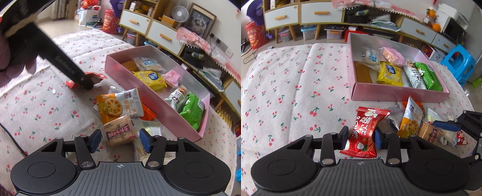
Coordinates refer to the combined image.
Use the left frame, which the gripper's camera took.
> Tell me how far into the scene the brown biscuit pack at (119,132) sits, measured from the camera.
5.7 inches.
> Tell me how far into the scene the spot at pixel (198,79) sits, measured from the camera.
32.4 inches.
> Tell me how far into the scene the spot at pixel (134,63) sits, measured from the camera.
11.2 inches.
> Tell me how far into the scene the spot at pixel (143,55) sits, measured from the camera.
12.8 inches.
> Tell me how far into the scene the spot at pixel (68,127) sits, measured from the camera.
6.1 inches.
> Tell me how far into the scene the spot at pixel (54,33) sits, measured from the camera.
45.0 inches.
